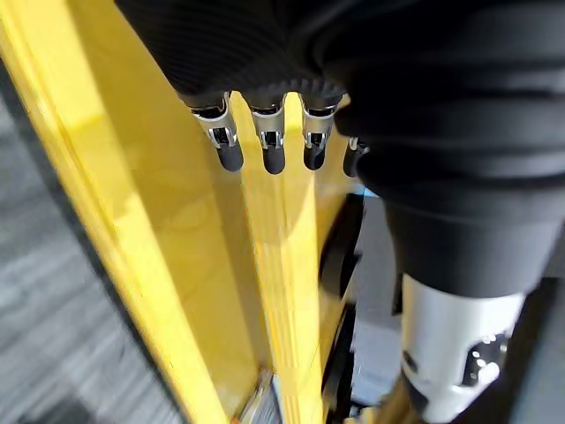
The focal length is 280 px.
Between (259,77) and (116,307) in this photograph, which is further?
(116,307)

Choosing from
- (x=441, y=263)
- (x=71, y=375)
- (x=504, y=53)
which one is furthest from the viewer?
(x=71, y=375)

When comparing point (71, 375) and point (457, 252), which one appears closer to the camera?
point (457, 252)

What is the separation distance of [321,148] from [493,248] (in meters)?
0.136

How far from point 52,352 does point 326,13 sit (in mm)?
577

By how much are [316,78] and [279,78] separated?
0.012m

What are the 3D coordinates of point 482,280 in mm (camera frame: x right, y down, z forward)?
(43, 12, 62)

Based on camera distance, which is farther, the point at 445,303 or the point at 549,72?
the point at 445,303

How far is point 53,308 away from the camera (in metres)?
0.429

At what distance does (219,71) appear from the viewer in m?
0.084

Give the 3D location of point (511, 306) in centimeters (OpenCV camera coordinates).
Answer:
(5.2, 1.9, 6.5)

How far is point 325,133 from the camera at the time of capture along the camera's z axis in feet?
0.541

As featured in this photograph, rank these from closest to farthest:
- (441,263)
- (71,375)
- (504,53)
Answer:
1. (504,53)
2. (441,263)
3. (71,375)

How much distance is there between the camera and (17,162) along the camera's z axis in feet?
1.272

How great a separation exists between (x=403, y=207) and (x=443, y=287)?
2.2 centimetres

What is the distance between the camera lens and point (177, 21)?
0.228 ft

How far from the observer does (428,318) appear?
73 millimetres

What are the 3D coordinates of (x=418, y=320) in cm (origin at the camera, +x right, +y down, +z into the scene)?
(3.6, 2.5, 7.6)

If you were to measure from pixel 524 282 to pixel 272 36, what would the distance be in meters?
0.083

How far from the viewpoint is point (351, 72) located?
0.061 m

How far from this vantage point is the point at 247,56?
0.076 metres

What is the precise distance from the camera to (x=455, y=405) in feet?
0.249

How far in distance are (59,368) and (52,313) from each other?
0.298 ft
